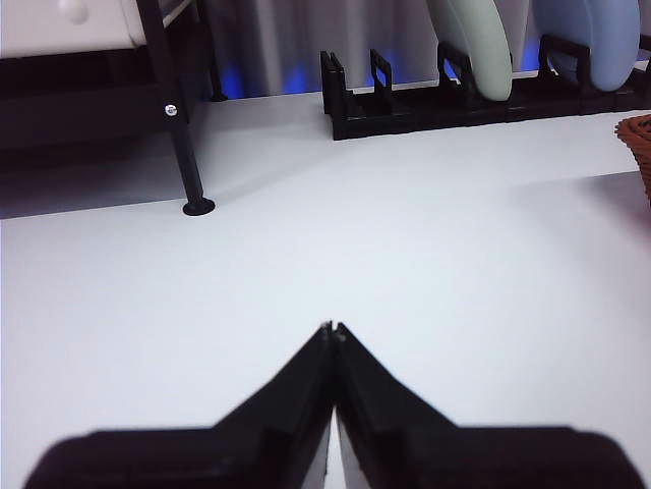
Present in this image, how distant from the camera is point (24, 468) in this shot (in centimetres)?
22.1

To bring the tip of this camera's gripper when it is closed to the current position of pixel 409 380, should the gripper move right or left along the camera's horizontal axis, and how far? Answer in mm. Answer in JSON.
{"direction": "right", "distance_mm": 41}

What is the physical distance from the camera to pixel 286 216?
1.332 ft

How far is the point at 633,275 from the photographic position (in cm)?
31.0

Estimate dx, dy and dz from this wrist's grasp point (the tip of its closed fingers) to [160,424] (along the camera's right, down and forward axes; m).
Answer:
(-0.088, 0.065, 0.105)

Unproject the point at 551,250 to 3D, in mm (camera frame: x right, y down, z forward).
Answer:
(160, 4, 339)

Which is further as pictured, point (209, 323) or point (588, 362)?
point (209, 323)

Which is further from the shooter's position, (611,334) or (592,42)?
(592,42)

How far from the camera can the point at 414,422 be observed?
3.12 inches

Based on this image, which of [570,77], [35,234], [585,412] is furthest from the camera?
[570,77]

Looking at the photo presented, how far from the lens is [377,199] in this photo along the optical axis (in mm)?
421

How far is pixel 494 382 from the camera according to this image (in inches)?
9.68

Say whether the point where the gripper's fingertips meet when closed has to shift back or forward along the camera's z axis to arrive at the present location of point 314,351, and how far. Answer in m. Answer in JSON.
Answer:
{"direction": "back", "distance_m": 0.024}

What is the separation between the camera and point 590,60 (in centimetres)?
53.9

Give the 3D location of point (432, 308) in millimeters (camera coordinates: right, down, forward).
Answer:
(64, 40, 295)

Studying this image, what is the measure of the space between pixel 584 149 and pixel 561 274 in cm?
23.3

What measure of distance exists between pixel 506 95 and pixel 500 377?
0.41m

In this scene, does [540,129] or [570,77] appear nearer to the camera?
[540,129]

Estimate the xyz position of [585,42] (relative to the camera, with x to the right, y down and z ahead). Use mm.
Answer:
(290, -233, 534)

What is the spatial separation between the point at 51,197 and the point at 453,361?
419mm

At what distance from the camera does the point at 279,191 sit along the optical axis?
44.7 cm

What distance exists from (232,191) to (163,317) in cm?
17.9

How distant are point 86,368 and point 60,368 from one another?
0.02 m

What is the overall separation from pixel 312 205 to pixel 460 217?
130mm

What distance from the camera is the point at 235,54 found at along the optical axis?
2.337 feet

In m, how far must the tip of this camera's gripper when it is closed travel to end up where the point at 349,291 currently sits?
0.18

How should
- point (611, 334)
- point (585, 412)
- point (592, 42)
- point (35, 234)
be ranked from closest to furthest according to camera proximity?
point (585, 412) → point (611, 334) → point (35, 234) → point (592, 42)
